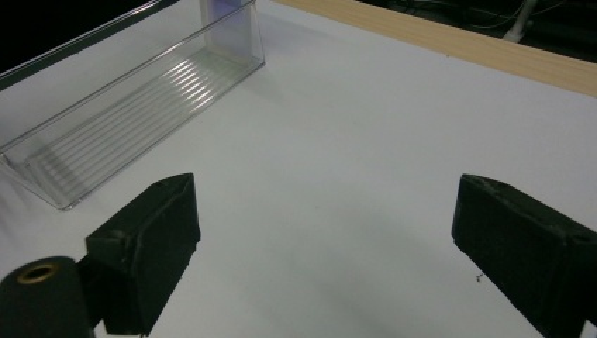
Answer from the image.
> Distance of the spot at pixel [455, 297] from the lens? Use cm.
18.6
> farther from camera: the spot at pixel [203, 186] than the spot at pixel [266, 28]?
no
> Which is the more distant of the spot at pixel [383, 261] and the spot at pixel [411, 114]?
spot at pixel [411, 114]
